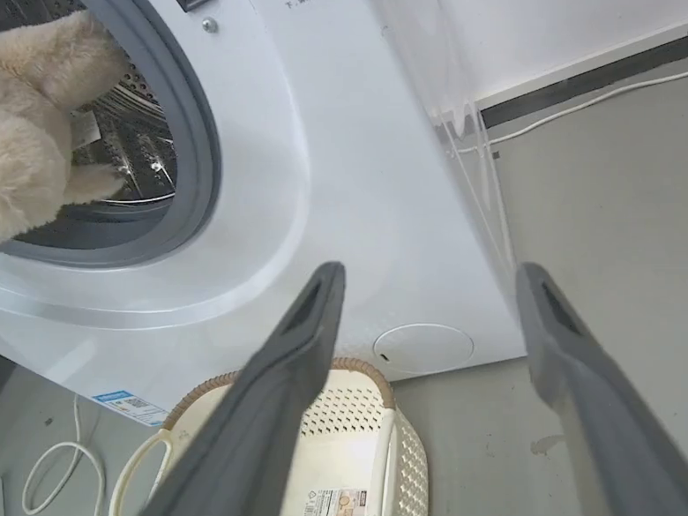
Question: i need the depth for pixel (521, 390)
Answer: That's 48.7 cm.

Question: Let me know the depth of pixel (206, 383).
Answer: Looks like 54.2 cm.

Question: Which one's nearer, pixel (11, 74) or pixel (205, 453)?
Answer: It looks like pixel (205, 453) is nearer.

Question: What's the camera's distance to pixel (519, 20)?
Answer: Close to 69.0 cm.

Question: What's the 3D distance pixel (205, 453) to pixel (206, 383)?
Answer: Around 50.9 cm.

